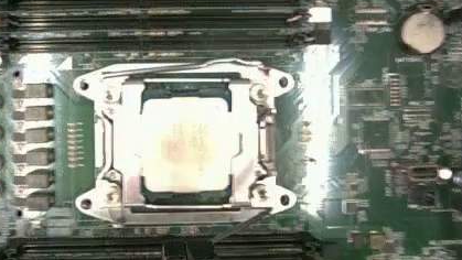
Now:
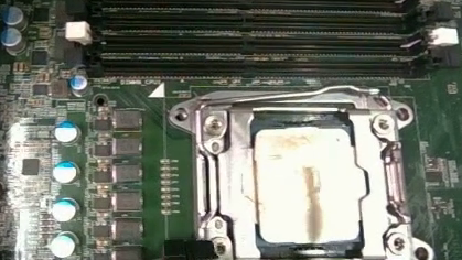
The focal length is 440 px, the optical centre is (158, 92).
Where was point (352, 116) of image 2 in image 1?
[232, 86]
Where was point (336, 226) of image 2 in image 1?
[211, 178]
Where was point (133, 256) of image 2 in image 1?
[46, 200]
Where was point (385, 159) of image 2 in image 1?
[260, 123]
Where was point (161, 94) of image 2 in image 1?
[69, 66]
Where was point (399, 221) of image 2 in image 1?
[267, 174]
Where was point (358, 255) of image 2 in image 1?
[227, 201]
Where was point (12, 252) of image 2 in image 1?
out of view
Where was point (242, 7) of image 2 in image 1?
out of view
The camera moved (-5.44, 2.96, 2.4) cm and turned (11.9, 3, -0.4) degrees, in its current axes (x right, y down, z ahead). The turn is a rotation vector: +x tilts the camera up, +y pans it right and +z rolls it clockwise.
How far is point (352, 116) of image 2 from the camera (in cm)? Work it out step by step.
Match in image 1: (232, 86)
Lens distortion: small
Without the rotation = (232, 86) rotated by (-11.9, -3, 0.4) degrees = (209, 179)
Shift in x = 209 - 352 = -143 px
Pixels from centre = 209 - 158 = 51 px
Depth = (focal length * move right - pixels from centre * move ahead) / shift = (440 * (-5.44) - 51 * 2.4) / (-143) = (-2393.6 - 122.4) / (-143) = -2516 / (-143) = 17.6 cm
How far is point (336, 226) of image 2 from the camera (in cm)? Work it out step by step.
Match in image 1: (211, 178)
Lens distortion: small
Without the rotation = (211, 178) rotated by (-11.9, -3, 0.4) degrees = (189, 278)
Shift in x = 189 - 336 = -147 px
Pixels from centre = 189 - 158 = 31 px
Depth = (focal length * move right - pixels from centre * move ahead) / shift = (440 * (-5.44) - 31 * 2.4) / (-147) = (-2393.6 - 74.4) / (-147) = -2468 / (-147) = 16.8 cm
